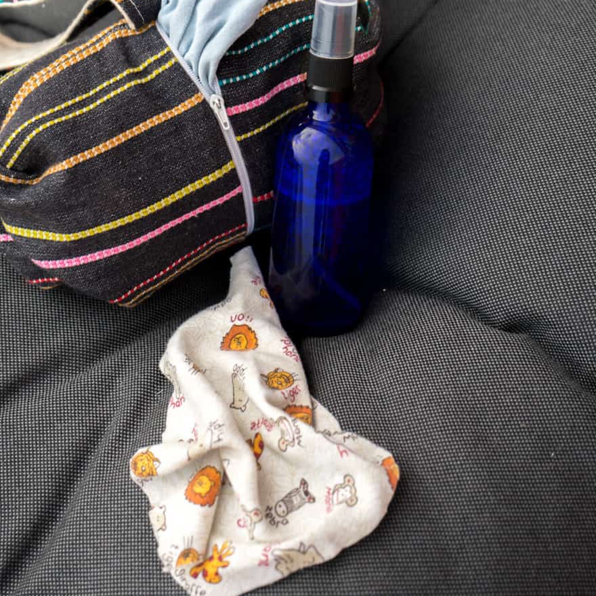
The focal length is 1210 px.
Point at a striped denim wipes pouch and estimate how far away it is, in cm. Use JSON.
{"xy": [145, 108], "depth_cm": 54.8}
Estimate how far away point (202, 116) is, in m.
0.56
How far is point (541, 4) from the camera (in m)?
0.65
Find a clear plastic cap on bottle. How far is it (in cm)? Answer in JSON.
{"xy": [334, 26], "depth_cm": 53.2}
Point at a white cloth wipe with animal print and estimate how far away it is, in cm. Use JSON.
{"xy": [251, 454], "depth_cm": 50.9}
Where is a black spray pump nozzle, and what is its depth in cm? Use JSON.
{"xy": [332, 48], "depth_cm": 53.8}
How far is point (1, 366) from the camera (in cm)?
56.7
